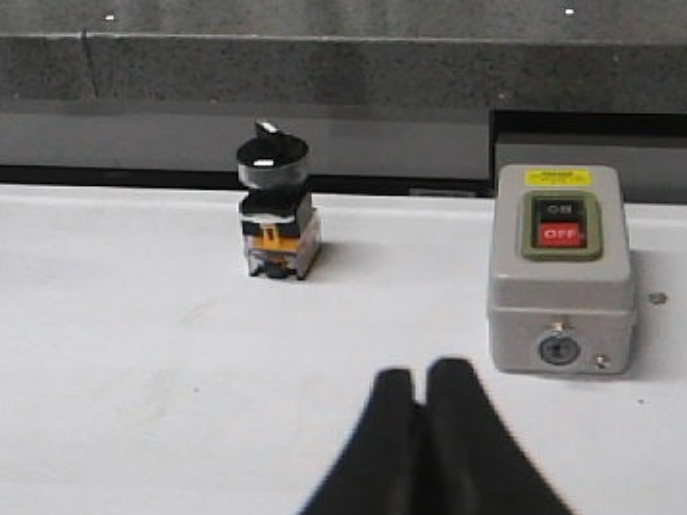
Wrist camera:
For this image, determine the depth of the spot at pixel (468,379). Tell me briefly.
About 10.6 cm from the camera.
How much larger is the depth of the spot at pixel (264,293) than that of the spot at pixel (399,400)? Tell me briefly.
Depth difference is 36.7 cm.
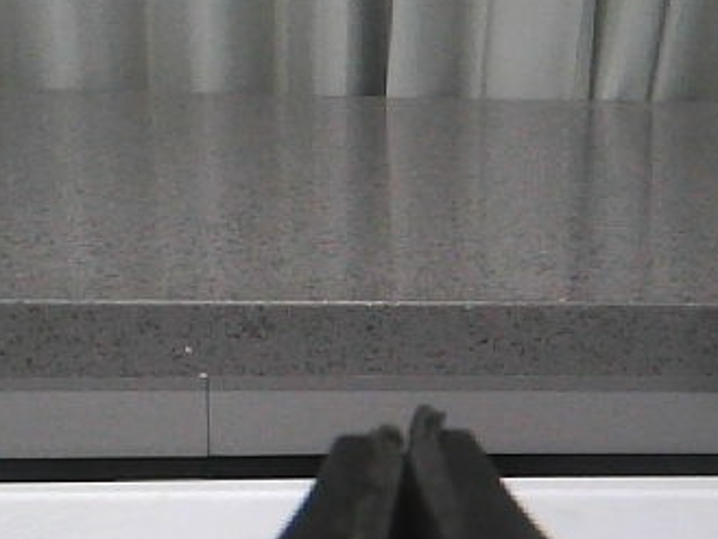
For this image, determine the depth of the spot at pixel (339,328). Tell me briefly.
About 51.8 cm from the camera.
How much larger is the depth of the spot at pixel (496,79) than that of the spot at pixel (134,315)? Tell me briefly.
Depth difference is 61.9 cm.
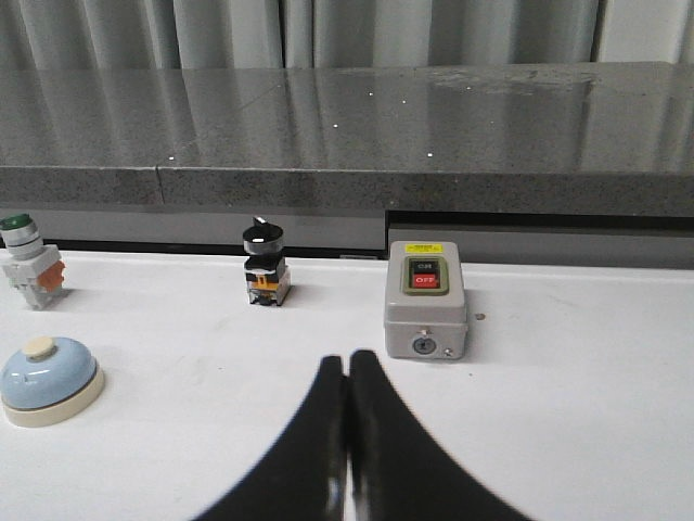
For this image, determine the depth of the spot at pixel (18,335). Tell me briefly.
About 44.5 cm from the camera.
